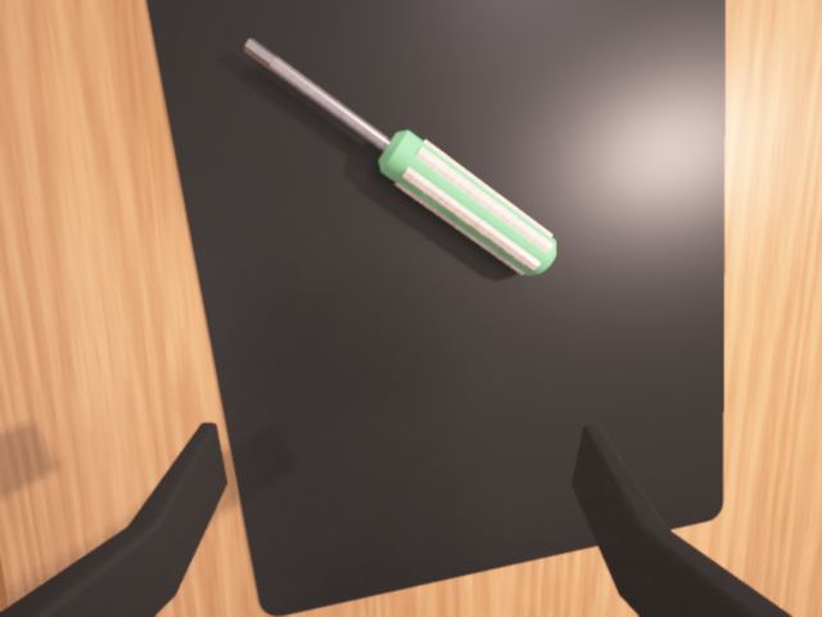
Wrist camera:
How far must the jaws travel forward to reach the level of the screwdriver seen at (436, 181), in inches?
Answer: 3.1 inches.
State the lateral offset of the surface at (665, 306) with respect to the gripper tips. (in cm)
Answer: Right 11.8 centimetres.
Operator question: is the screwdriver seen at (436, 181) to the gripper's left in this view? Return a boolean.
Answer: False
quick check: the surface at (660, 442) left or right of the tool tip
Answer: Right.
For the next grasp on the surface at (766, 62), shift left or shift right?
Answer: Right.
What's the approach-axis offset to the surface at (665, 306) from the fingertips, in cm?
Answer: 10.0 centimetres.
